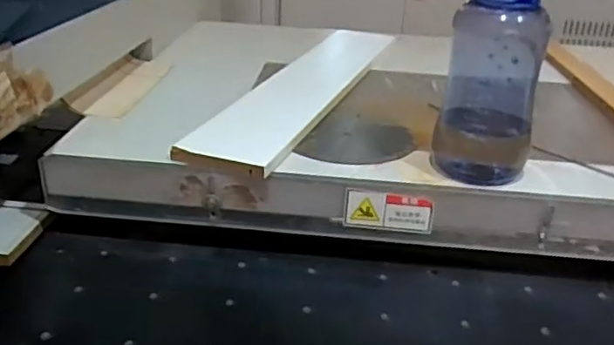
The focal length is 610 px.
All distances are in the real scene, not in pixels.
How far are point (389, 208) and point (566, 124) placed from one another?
36.3 centimetres

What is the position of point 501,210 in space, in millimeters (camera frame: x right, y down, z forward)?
(220, 43, 682)

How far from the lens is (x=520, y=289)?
2.254ft

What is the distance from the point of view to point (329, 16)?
7.979ft

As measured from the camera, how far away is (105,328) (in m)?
0.607

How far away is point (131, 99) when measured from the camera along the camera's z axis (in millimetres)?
870

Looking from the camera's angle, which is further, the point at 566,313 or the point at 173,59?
the point at 173,59

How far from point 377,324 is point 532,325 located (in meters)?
0.165

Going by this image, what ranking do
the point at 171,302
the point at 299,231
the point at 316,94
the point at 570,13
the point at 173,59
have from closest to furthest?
the point at 171,302 → the point at 299,231 → the point at 316,94 → the point at 173,59 → the point at 570,13

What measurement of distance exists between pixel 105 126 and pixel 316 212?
0.302 metres

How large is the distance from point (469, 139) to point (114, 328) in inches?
16.85

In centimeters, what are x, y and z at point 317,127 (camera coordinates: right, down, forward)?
(1.4, -6.1, 81.7)

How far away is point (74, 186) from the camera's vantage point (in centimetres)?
72.2

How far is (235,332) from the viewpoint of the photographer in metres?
0.607

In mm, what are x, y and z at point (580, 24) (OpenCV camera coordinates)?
(1077, -582, 2386)

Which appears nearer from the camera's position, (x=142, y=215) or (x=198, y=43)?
(x=142, y=215)

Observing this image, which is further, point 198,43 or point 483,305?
point 198,43

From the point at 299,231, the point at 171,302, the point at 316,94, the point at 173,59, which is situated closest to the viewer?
the point at 171,302

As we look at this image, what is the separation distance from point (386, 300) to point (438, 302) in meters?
0.056

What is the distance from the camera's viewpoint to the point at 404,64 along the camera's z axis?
104.6cm

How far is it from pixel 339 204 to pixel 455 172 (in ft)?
0.451

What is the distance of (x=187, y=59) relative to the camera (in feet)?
3.577

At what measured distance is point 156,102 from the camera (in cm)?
84.9
